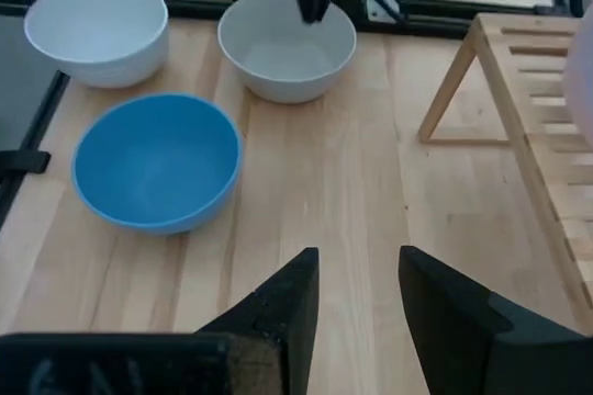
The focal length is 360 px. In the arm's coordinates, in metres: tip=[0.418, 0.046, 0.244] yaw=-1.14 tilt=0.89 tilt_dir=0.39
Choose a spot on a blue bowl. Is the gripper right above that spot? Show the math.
Blue bowl: pixel (157, 160)
Where the gripper would land: (322, 356)
Error right in the picture ≈ -0.181 m
Error up in the picture ≈ 0.192 m
Picture right, in the arm's axes = (cos(yaw), sin(yaw)) = (cos(-1.14), sin(-1.14)) = (0.418, -0.909)
Picture up, in the arm's axes = (-sin(yaw), cos(yaw)) = (0.909, 0.418)
Move = error right × picture right + error up × picture up = -0.181 × (0.418, -0.909) + 0.192 × (0.909, 0.418) = (0.099, 0.245) m
New position = tip + move = (0.418, 0.046) + (0.099, 0.245) = (0.517, 0.291) m
Length of the move = √(0.099² + 0.245²) = 0.264 m
Lined up (within 0.02 m)? 0.264 ≥ 0.02, so no
